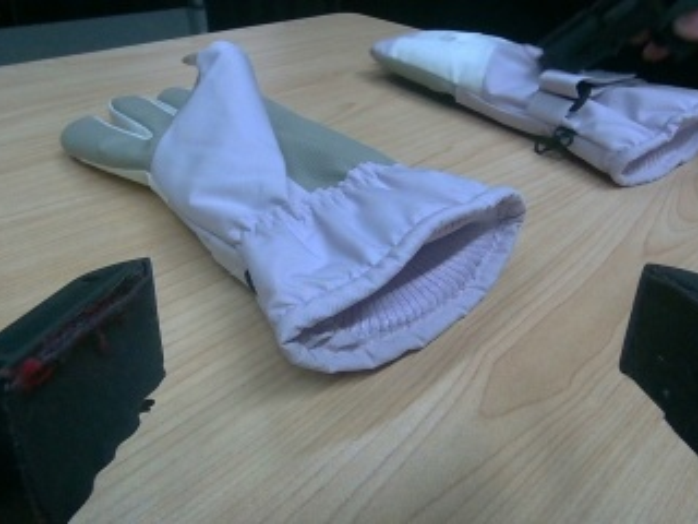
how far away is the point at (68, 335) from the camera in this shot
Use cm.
6.2
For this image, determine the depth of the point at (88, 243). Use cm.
21.0
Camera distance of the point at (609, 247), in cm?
21.8
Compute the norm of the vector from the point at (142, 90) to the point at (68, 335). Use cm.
35.7
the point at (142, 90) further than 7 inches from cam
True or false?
true
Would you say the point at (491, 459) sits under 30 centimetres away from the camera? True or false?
true
